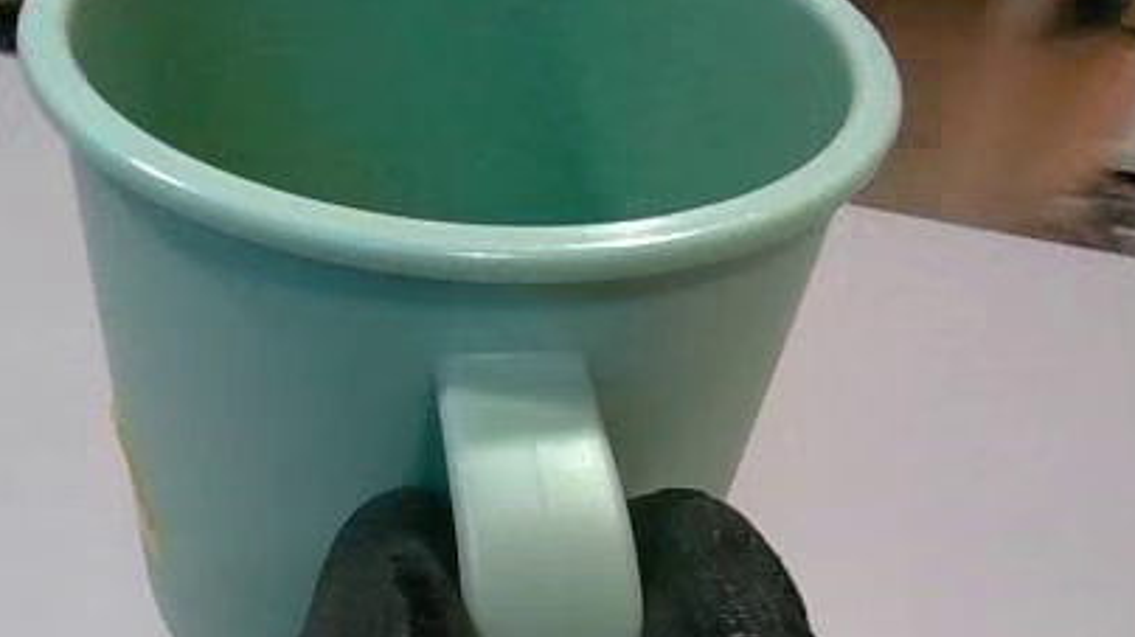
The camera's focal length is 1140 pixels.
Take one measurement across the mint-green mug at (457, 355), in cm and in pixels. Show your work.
True span ≈ 7.0 cm
Opposite edges: (81, 208), (735, 464)
Span in pixels = √((735 − 81)² + (464 − 208)²) = 702 px
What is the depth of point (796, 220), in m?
0.089
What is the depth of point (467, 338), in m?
0.087
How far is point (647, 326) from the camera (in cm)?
9.0
